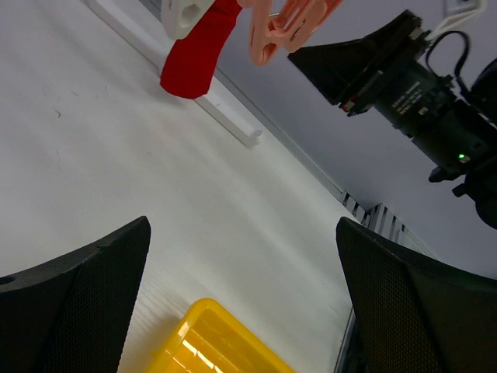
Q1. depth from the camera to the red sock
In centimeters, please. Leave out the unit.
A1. 44.1

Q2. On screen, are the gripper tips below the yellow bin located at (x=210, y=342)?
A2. no

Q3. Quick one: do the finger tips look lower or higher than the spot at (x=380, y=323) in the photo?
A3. higher

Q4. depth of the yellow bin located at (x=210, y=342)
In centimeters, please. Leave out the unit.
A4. 33.7

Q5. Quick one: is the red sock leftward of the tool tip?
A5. yes

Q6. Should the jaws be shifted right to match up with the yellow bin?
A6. no

